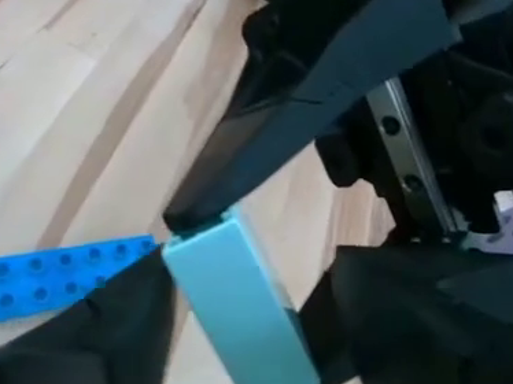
Relative to the jaws and in their own frame, the flat blue plate located at [58, 277] is 0.095 m left, 0.074 m down and 0.111 m forward.
Right now, the light teal block located at [243, 307] is 0.023 m from the gripper tips.
